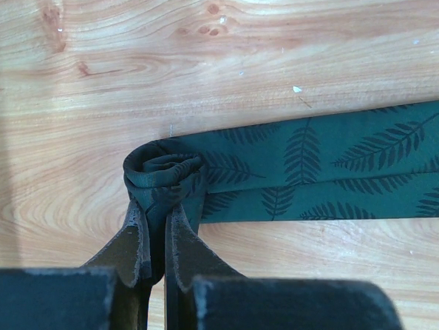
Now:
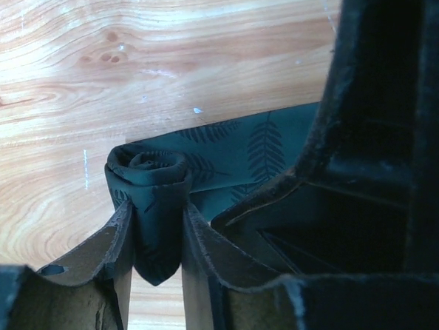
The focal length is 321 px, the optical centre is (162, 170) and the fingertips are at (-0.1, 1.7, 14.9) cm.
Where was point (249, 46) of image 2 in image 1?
[362, 24]
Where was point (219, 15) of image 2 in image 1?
out of view
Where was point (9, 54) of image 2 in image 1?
[102, 23]
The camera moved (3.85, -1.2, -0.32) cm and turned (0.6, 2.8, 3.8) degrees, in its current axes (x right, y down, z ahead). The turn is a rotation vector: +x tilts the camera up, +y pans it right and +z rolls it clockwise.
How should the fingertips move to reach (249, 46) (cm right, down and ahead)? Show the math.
Same point in image 1: (362, 24)
Lens distortion: small
Without the rotation = (362, 24) rotated by (-0.6, -2.8, -3.8) degrees = (330, 20)
Shift in x = 330 − 249 = 81 px
Pixels from centre = 330 − 162 = 168 px
Depth = (focal length × move right − pixels from centre × move ahead) / shift = (321 × 3.85 − 168 × (-0.32)) / 81 = (1235.85 − (-53.76)) / 81 = 1289.61 / 81 = 15.9 cm
Right of the camera = (x − centre x) × depth / focal length = (249 − 162) × 15.9 / 321 = 4.3 cm
Down from the camera = (y − centre y) × depth / focal length = (46 − 170) × 15.9 / 321 = -6.1 cm
From the fingertips = (right, down, depth) − fingertips = (4.3, -6.1, 15.9) − (-0.1, 1.7, 14.9) = (4.4, -7.8, 1.0) cm
Between the fingers? no
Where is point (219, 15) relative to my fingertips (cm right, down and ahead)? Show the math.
Same point in image 1: out of view, so can't triangulate
Depth ≈ 15.4 cm
Right of the camera = (x − centre x) × depth / focal length = (219 − 162) × 15.4 / 321 = 2.7 cm
Down from the camera = (y − centre y) × depth / focal length = (15 − 170) × 15.4 / 321 = -7.4 cm
From the fingertips = (right, down, depth) − fingertips = (2.7, -7.4, 15.4) − (-0.1, 1.7, 14.9) = (2.8, -9.1, 0.5) cm
Between the fingers? no
